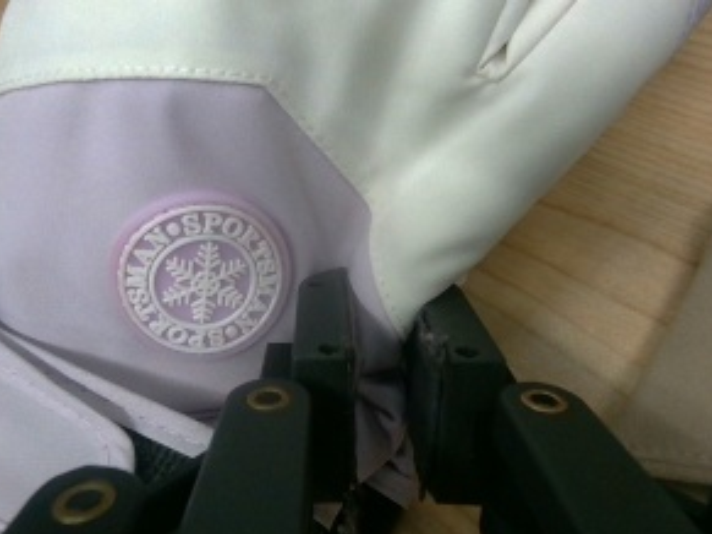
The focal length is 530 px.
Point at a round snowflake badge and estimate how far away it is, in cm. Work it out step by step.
Location: (204, 280)
Edges: (118, 287), (281, 272)
Apparent size = √((281 - 118)² + (287 - 272)²) = 164 px
Real size ≈ 2.5 cm
Depth = focal length · real size / apparent size = 530 · 2.5 / 164 = 8.1 cm
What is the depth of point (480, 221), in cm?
8.4
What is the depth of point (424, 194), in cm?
8.4
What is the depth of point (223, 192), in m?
0.079
